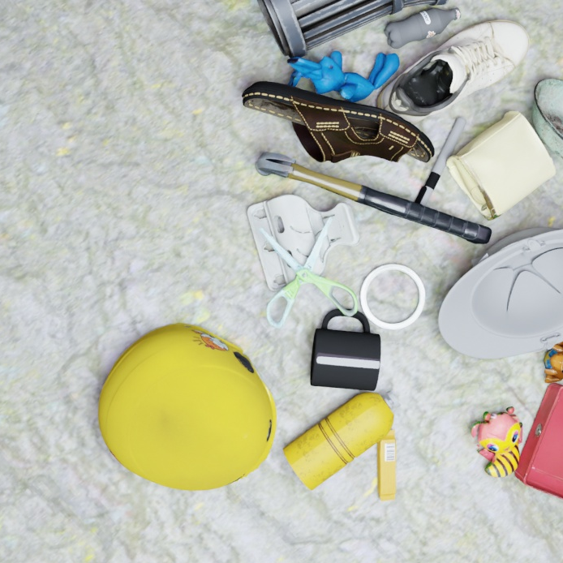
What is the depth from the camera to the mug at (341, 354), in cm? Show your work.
Opposite edges: (337, 309), (337, 387)
Real size across the view ≈ 10.8 cm
Apparent size = 387 − 309 = 78 px
Focal length ≈ 740 px
Depth = focal length × real size ÷ apparent size = 740 × 10.8 ÷ 78 = 102.5 cm
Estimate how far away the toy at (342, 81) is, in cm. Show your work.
Opposite edges: (288, 63), (398, 68)
Real size across the view ≈ 14.9 cm
Apparent size = √((398 − 288)² + (68 − 63)²) = 110 px
Depth = focal length × real size ÷ apparent size = 740 × 14.9 ÷ 110 = 100.2 cm
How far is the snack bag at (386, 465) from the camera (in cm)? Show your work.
Opposite edges: (390, 429), (390, 500)
Real size across the view ≈ 10.0 cm
Apparent size = 500 − 429 = 71 px
Depth = focal length × real size ÷ apparent size = 740 × 10.0 ÷ 71 = 104.2 cm
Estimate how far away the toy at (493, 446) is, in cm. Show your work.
Opposite edges: (506, 408), (506, 476)
Real size across the view ≈ 9.7 cm
Apparent size = 476 − 408 = 68 px
Depth = focal length × real size ÷ apparent size = 740 × 9.7 ÷ 68 = 105.6 cm
